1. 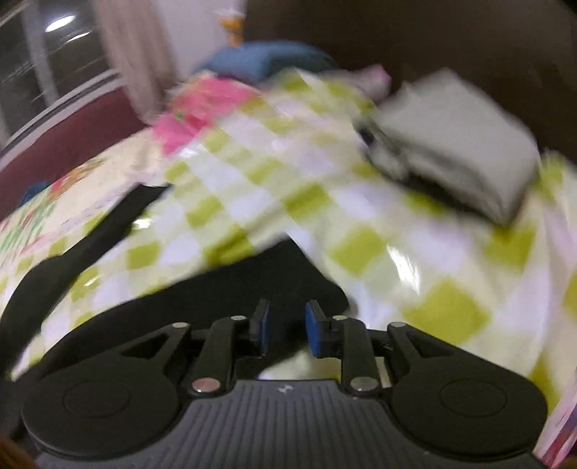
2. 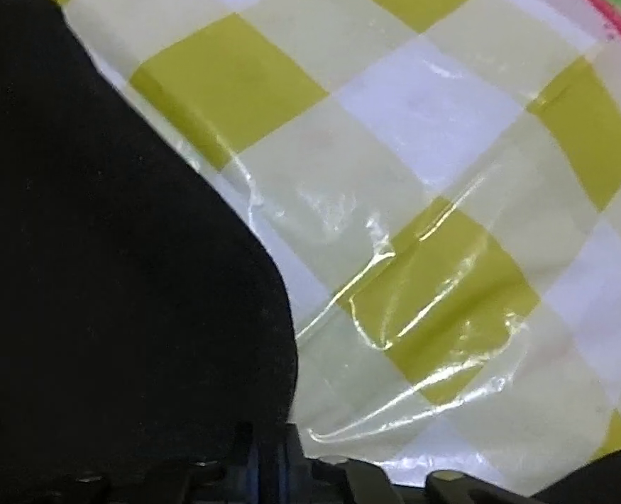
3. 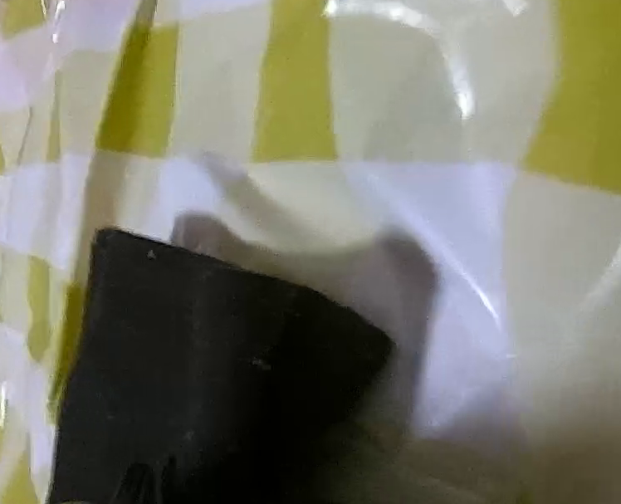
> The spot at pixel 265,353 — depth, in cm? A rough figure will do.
About 12 centimetres from the camera.
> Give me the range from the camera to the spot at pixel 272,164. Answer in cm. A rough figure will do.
It's about 15 centimetres away.
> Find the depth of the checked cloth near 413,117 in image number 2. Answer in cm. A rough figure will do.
The checked cloth near 413,117 in image number 2 sits about 19 centimetres away.
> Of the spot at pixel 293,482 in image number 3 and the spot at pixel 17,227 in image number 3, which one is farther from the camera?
The spot at pixel 17,227 in image number 3 is the farther one.
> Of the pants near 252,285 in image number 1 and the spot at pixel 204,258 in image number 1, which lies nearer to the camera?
The pants near 252,285 in image number 1 is closer.
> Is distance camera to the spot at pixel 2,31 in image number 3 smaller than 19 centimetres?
No
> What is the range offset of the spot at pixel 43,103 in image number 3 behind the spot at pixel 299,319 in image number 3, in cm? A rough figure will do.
The gap is 16 centimetres.
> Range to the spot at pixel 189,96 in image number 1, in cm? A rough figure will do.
The spot at pixel 189,96 in image number 1 sits about 74 centimetres away.
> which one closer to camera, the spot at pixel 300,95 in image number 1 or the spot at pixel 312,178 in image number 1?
Going with the spot at pixel 312,178 in image number 1.
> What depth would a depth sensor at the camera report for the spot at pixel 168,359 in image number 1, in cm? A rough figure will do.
It's roughly 6 centimetres from the lens.
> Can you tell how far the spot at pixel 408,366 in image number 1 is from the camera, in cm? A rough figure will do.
Roughly 6 centimetres from the viewpoint.
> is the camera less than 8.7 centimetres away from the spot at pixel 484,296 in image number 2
No
